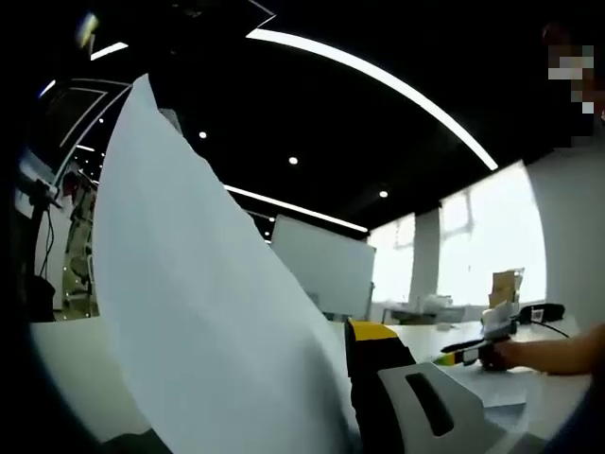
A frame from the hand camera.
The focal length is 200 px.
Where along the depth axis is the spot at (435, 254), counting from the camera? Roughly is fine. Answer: 2.8m
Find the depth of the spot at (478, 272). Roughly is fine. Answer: 2.0m
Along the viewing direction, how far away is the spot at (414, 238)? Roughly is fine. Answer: 3.4m
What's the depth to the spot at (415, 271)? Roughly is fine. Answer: 3.1m
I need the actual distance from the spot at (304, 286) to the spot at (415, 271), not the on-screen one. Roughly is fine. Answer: 2.6m
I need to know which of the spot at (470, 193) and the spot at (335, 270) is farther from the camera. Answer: the spot at (470, 193)
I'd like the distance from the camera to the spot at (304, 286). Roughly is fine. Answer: 1.3m
